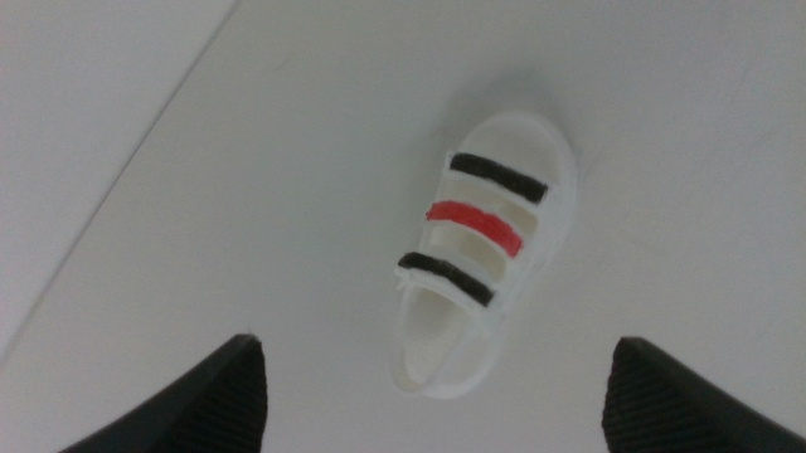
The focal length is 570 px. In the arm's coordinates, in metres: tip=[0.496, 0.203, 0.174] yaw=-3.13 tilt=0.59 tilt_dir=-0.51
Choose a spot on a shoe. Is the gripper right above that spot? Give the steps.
Shoe: at (481, 253)
Spot straight below the gripper: (588, 281)
Error right in the image ≈ -0.033 m
Error up in the image ≈ 0.013 m
Image right, in the arm's axes = (cos(yaw), sin(yaw)) = (cos(-3.13), sin(-3.13)) = (-1.000, -0.012)
Image up, in the arm's axes = (-sin(yaw), cos(yaw)) = (0.012, -1.000)
Move = error right × image right + error up × image up = -0.033 × (-1.000, -0.012) + 0.013 × (0.012, -1.000) = (0.033, -0.013) m
Goal = tip + move = (0.496, 0.203) + (0.033, -0.013) = (0.529, 0.190) m
Distance to move = √(0.033² + (-0.013)²) = 0.035 m
Lined up (within 0.02 m)? 0.035 ≥ 0.02, so no
